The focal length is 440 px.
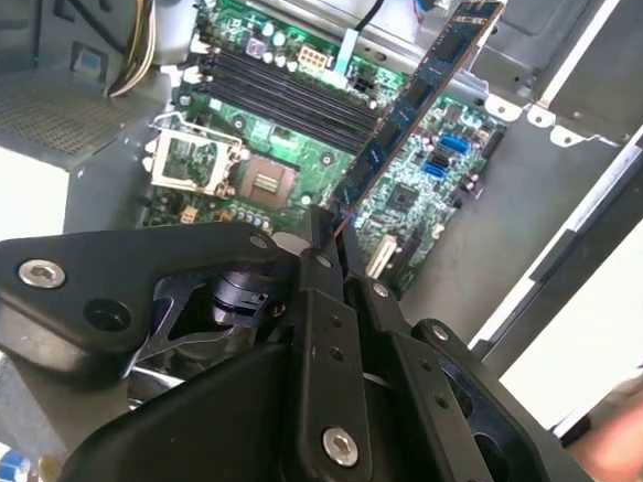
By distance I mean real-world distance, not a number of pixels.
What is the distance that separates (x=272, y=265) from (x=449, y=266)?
0.28m

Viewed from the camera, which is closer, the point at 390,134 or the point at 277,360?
the point at 277,360

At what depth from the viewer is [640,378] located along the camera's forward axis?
0.76 meters

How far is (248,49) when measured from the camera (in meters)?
0.31

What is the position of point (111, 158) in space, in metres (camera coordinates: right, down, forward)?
(-0.130, -0.051, 0.267)

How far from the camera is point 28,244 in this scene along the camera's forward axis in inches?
2.82

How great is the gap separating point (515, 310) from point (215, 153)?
0.25 metres

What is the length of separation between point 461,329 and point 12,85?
1.106 feet

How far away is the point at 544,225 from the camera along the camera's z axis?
26.6 cm

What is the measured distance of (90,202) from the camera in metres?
0.26

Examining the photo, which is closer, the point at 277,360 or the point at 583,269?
the point at 277,360

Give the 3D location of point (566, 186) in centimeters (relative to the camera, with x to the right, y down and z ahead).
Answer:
(14.5, -3.2, 25.9)

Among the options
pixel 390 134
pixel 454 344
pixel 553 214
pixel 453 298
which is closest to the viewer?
pixel 454 344

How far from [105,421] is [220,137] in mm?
304

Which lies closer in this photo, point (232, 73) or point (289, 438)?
point (289, 438)

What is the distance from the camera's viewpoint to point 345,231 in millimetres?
148

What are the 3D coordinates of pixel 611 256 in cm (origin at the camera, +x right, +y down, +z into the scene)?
(14.4, 0.8, 21.7)

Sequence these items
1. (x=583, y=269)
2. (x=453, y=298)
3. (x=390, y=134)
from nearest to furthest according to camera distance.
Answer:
1. (x=390, y=134)
2. (x=583, y=269)
3. (x=453, y=298)

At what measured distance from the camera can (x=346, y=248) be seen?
13.9 cm

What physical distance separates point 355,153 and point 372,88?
0.168 feet

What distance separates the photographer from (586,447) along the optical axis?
0.72m

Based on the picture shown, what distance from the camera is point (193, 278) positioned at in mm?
91
